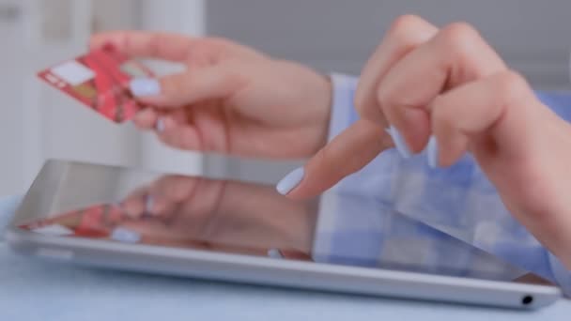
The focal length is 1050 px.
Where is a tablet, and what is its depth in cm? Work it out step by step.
Pixel: (254, 239)
Opposite edges: (22, 206), (559, 292)
Span in the image = √((559 - 22)² + (292 - 206)²) = 544 px
Real span ≈ 23.5 cm
Depth = focal length × real span / span in the image = 1050 × 23.5 / 544 = 45.4 cm
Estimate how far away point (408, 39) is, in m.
0.455
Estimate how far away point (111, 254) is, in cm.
42.8
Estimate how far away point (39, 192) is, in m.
0.482
